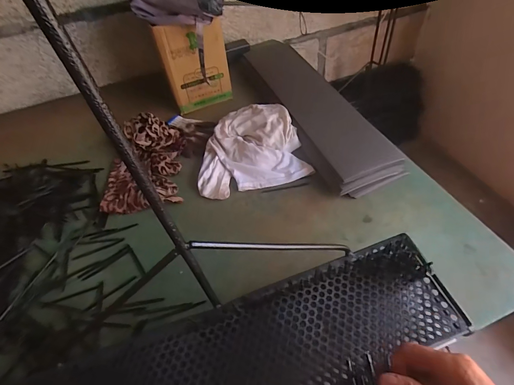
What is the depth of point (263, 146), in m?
0.684
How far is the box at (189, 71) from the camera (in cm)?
77.5
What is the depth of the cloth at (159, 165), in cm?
69.5
